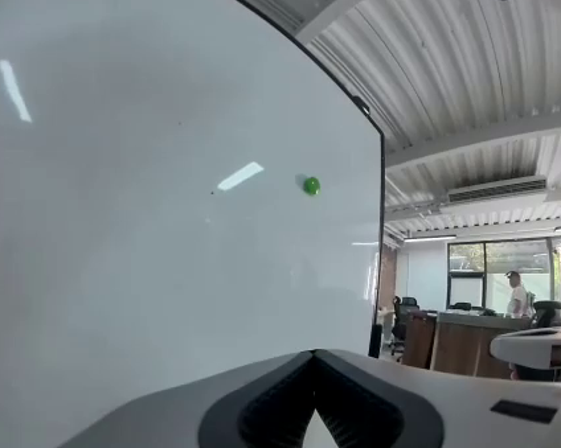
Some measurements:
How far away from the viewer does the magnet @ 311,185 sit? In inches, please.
13 in.

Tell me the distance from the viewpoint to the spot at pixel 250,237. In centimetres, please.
Estimated at 27 cm.

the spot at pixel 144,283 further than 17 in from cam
Nope

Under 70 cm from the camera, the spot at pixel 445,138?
Nope

